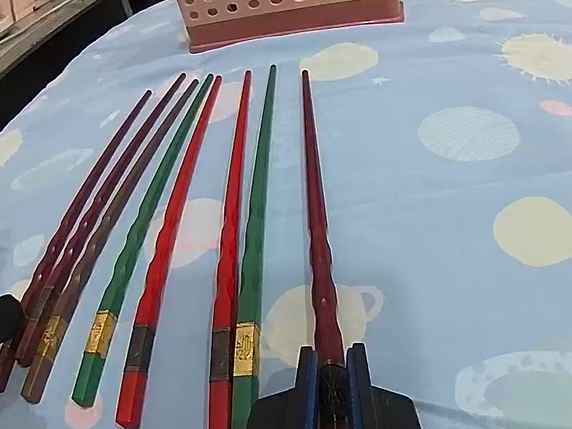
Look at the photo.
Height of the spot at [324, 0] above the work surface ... 2.7 centimetres.
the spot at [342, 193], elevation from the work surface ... 0.0 centimetres.
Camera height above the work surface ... 12.2 centimetres.
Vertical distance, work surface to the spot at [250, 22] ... 1.7 centimetres.
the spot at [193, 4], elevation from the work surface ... 4.3 centimetres.
